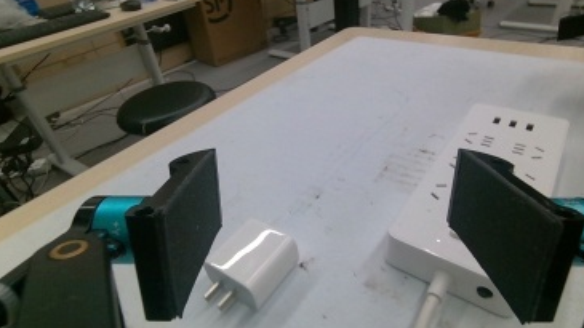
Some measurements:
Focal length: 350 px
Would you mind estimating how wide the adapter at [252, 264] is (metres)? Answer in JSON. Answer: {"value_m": 0.061}
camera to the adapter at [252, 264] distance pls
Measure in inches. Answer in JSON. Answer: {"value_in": 9.0}
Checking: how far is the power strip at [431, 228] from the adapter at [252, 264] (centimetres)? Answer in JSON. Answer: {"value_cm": 12.2}
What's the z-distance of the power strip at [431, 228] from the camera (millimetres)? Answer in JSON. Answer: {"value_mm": 234}
